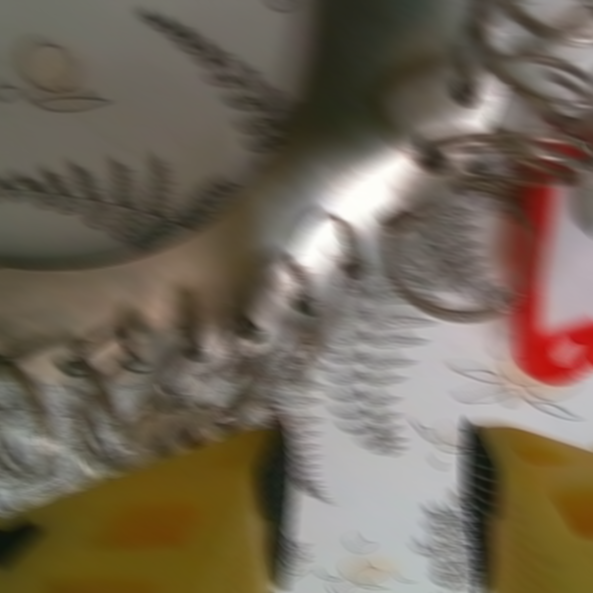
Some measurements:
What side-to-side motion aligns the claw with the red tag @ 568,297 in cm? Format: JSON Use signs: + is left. {"left_cm": -3.5}
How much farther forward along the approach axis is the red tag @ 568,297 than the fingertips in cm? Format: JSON {"estimate_cm": 2.7}
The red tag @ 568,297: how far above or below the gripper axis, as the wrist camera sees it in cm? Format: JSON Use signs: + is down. {"down_cm": -1.1}
